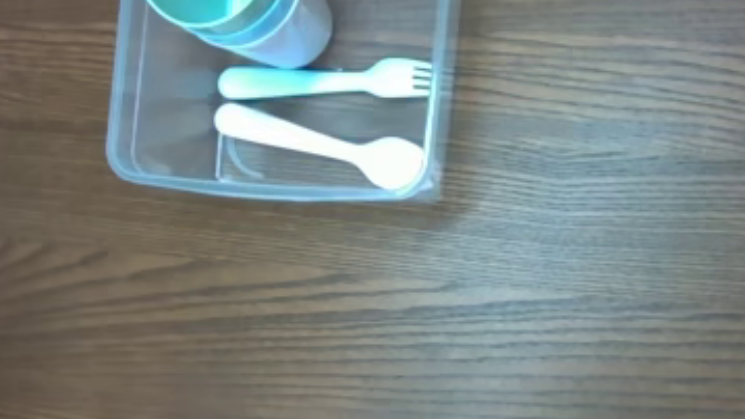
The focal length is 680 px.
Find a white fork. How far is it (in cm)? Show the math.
Pixel: (401, 77)
Edges: (218, 80), (432, 77)
Apparent span = √((432 - 218)² + (80 - 77)²) = 214 px
True span ≈ 14.6 cm
Distance = focal length · true span / apparent span = 680 · 14.6 / 214 = 46.4 cm
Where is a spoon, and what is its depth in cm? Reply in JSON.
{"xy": [387, 158], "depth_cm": 42.6}
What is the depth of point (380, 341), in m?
0.438
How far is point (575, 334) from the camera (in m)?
0.415
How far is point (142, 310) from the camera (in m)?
0.471
